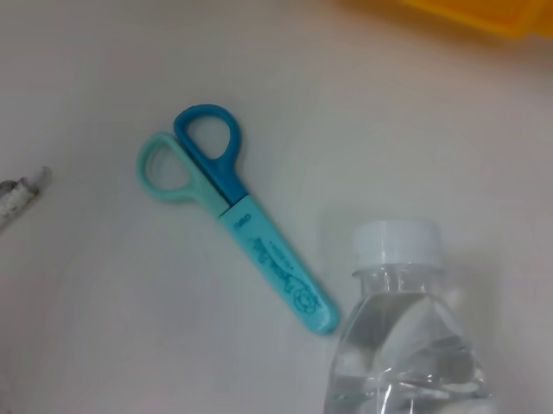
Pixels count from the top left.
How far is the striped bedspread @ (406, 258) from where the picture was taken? Not in this picture.
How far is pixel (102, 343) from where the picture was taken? Roughly 23.5 cm.
